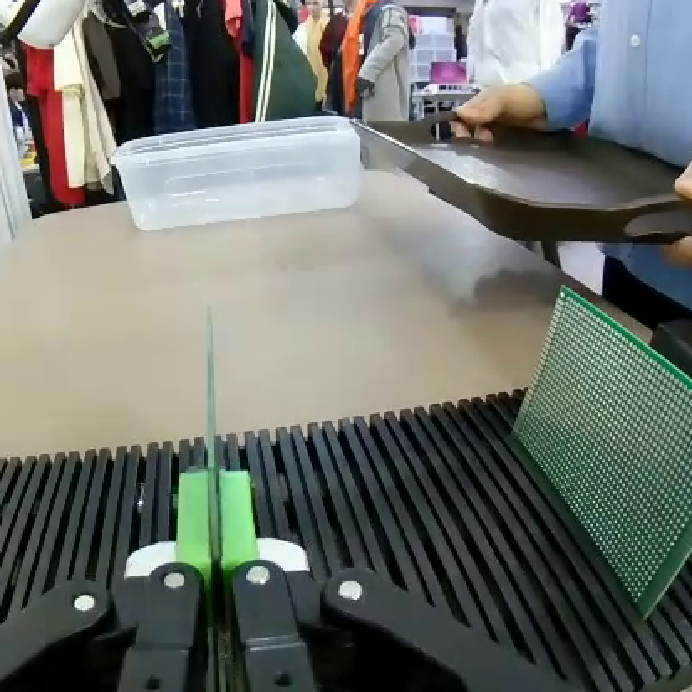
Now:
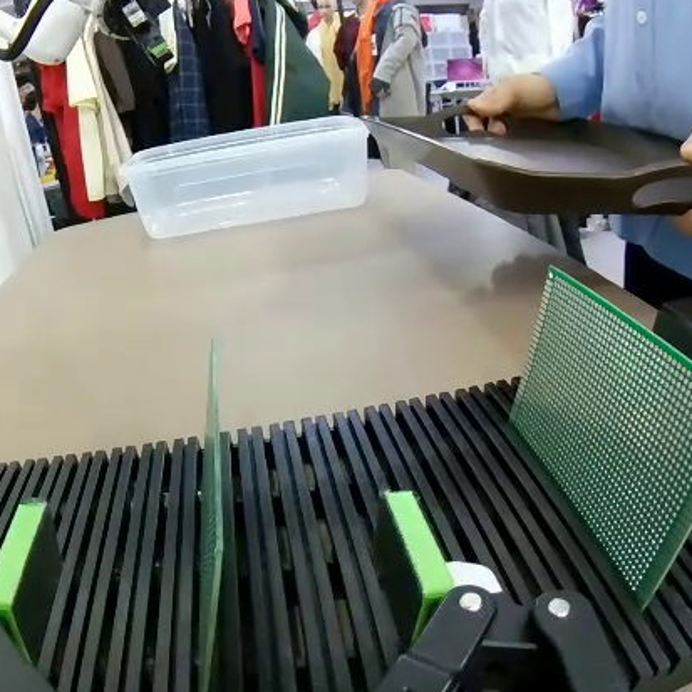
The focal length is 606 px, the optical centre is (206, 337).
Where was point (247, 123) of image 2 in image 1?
[233, 116]
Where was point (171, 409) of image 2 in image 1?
[167, 409]
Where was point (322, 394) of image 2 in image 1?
[319, 399]
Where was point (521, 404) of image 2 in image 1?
[526, 418]
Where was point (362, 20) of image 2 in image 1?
[350, 19]
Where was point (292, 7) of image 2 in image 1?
[283, 3]
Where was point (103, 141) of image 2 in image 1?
[86, 127]
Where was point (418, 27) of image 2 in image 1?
[405, 29]
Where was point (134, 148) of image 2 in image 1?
[119, 136]
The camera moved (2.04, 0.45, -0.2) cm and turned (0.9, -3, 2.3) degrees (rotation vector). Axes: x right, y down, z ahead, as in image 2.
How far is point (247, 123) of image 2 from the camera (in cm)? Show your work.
Match in image 1: (233, 116)
Lens distortion: too large to triangulate
Depth by eye ≈ 188.6 cm
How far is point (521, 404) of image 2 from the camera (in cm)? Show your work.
Match in image 1: (526, 418)
Lens distortion: too large to triangulate
Depth by eye ≈ 24.4 cm
